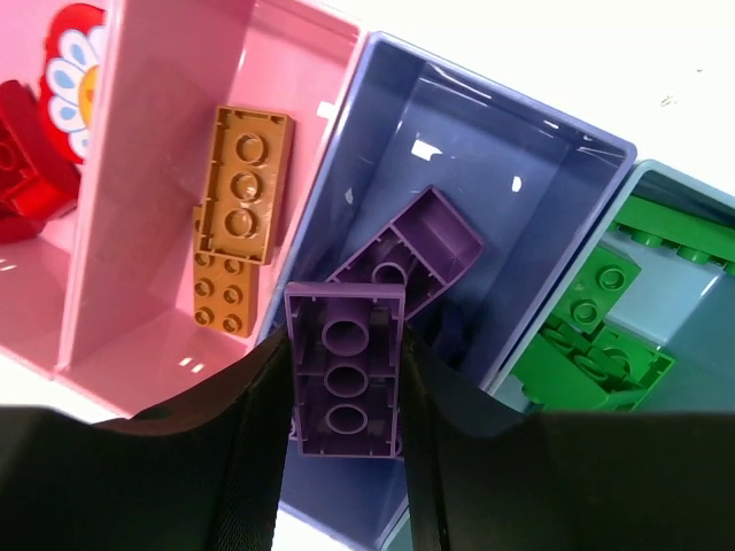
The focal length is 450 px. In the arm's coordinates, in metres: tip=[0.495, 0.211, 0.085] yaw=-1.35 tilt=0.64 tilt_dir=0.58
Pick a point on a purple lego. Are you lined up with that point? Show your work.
Purple lego: at (346, 326)
Where the gripper would land if lowered vertically: (348, 332)
Gap right in the image ≈ 0.002 m
Gap up in the image ≈ 0.006 m
Image right, in the arm's axes = (cos(yaw), sin(yaw)) = (cos(-1.35), sin(-1.35)) = (0.219, -0.976)
Image up, in the arm's axes = (-sin(yaw), cos(yaw)) = (0.976, 0.219)
Move = gap right × image right + gap up × image up = 0.002 × (0.219, -0.976) + 0.006 × (0.976, 0.219) = (0.006, -0.001) m
Goal = tip + move = (0.495, 0.211) + (0.006, -0.001) = (0.501, 0.210) m
Distance to move = √(0.006² + (-0.001)²) = 0.006 m
Lined up (within 0.02 m)? 0.006 < 0.02, so yes
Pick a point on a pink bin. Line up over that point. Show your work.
Pink bin: at (95, 293)
Where the gripper would land if lowered vertically: (348, 332)
Gap right in the image ≈ -0.108 m
Gap up in the image ≈ 0.002 m
Image right, in the arm's axes = (cos(yaw), sin(yaw)) = (cos(-1.35), sin(-1.35)) = (0.219, -0.976)
Image up, in the arm's axes = (-sin(yaw), cos(yaw)) = (0.976, 0.219)
Move = gap right × image right + gap up × image up = -0.108 × (0.219, -0.976) + 0.002 × (0.976, 0.219) = (-0.022, 0.106) m
Goal = tip + move = (0.495, 0.211) + (-0.022, 0.106) = (0.473, 0.317) m
Distance to move = √((-0.022)² + 0.106²) = 0.108 m
Lined up before moving (within 0.02 m)? 0.108 ≥ 0.02, so no
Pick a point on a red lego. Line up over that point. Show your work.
Red lego: at (39, 183)
Where the gripper would land if lowered vertically: (348, 332)
Gap right in the image ≈ -0.174 m
Gap up in the image ≈ 0.041 m
Image right, in the arm's axes = (cos(yaw), sin(yaw)) = (cos(-1.35), sin(-1.35)) = (0.219, -0.976)
Image up, in the arm's axes = (-sin(yaw), cos(yaw)) = (0.976, 0.219)
Move = gap right × image right + gap up × image up = -0.174 × (0.219, -0.976) + 0.041 × (0.976, 0.219) = (0.002, 0.179) m
Goal = tip + move = (0.495, 0.211) + (0.002, 0.179) = (0.497, 0.390) m
Distance to move = √(0.002² + 0.179²) = 0.179 m
Lined up before moving (within 0.02 m)? 0.179 ≥ 0.02, so no
